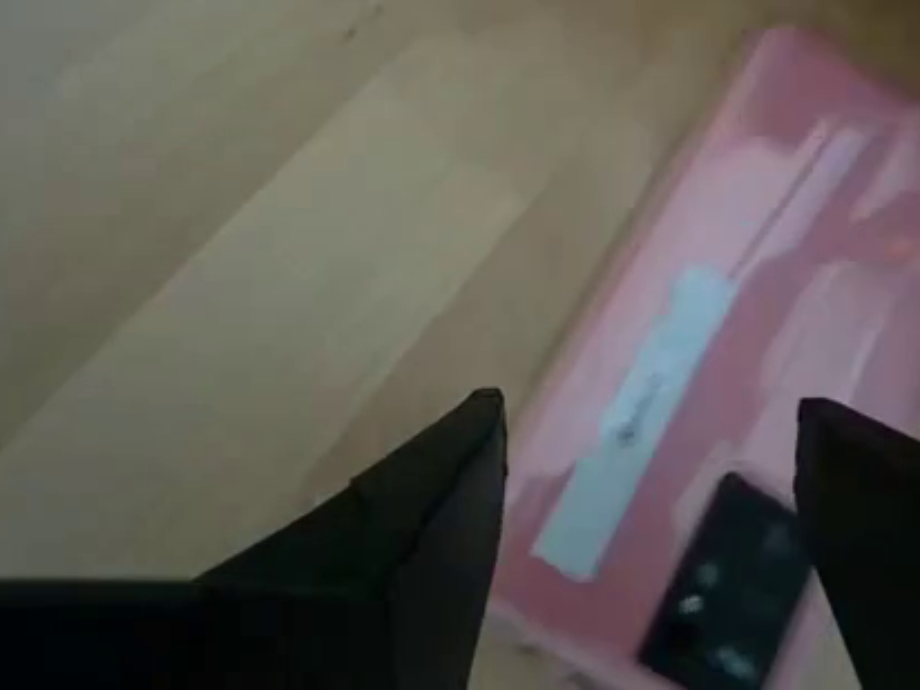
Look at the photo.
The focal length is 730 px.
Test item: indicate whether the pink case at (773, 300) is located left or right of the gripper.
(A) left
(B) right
(B)
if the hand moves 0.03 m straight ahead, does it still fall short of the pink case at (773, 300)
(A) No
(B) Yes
(B)
